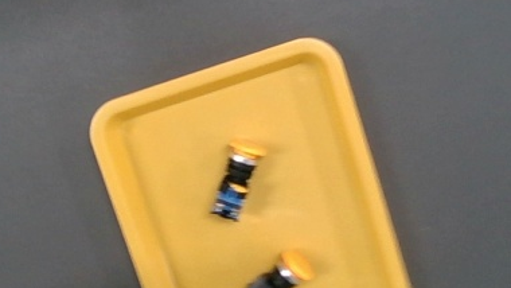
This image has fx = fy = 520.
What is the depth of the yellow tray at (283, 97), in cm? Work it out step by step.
Real size ≈ 26.5 cm
Edge pixels: (134, 260), (378, 180)
Size in pixels = √((378 - 134)² + (260 - 180)²) = 257 px
Depth = focal length · real size / size in pixels = 520 · 26.5 / 257 = 53.6 cm
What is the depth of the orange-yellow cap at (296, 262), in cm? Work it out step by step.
Real size ≈ 3.7 cm
Edge pixels: (286, 251), (311, 279)
Size in pixels = √((311 - 286)² + (279 - 251)²) = 38 px
Depth = focal length · real size / size in pixels = 520 · 3.7 / 38 = 50.6 cm
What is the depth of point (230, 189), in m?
0.521
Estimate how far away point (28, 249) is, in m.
0.582
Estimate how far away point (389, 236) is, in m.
0.529
